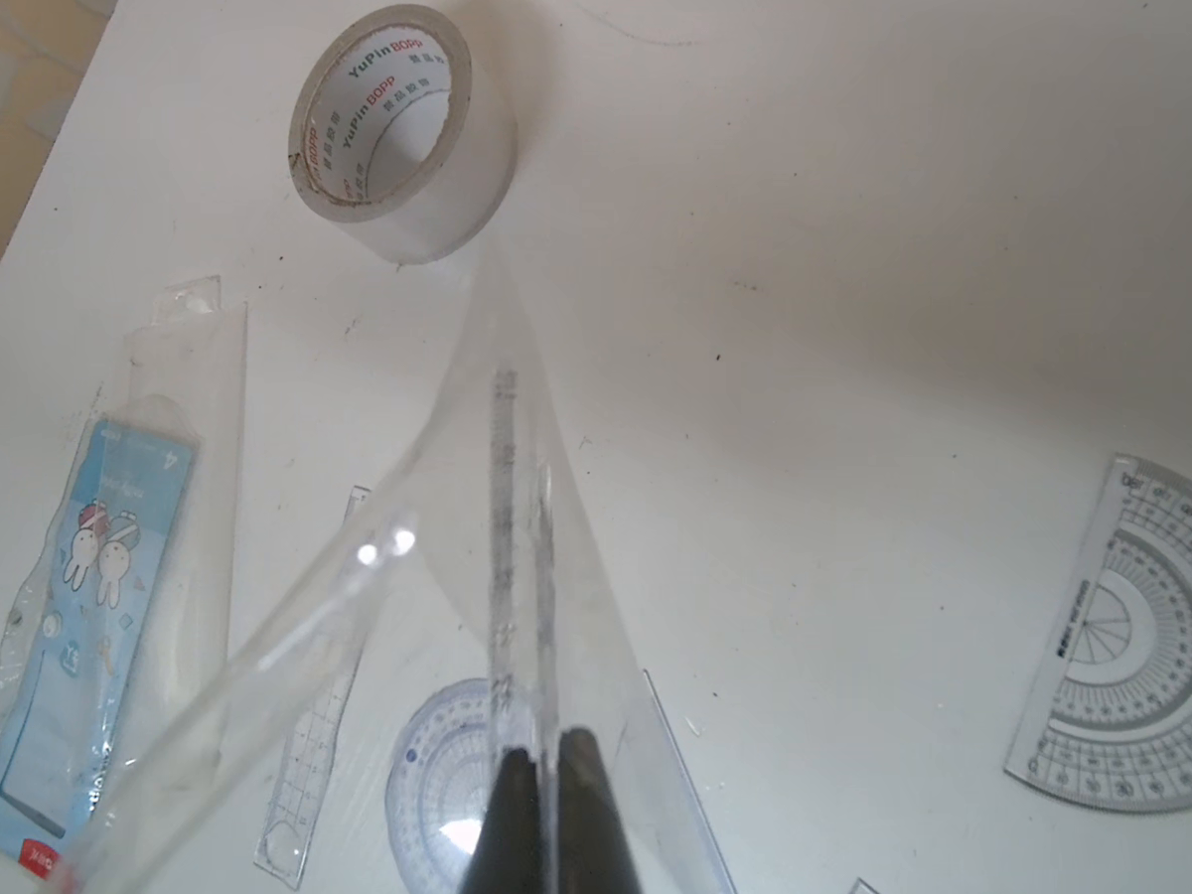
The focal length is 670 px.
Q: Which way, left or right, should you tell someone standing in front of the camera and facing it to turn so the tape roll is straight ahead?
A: right
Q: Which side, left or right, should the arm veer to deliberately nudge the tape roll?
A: left
